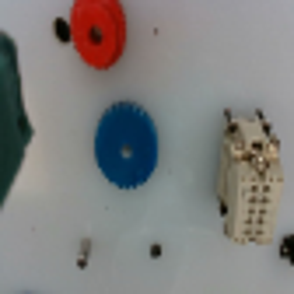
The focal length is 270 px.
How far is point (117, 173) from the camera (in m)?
0.267
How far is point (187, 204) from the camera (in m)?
0.274
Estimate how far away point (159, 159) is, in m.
0.262
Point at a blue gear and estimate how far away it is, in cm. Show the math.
Position in the image: (127, 141)
Endpoints: (126, 103), (126, 187)
Span in the image = 187 - 103 = 84 px
True span: about 8.5 cm
Distance from the camera = focal length * true span / span in the image = 270 * 8.5 / 84 = 27.3 cm
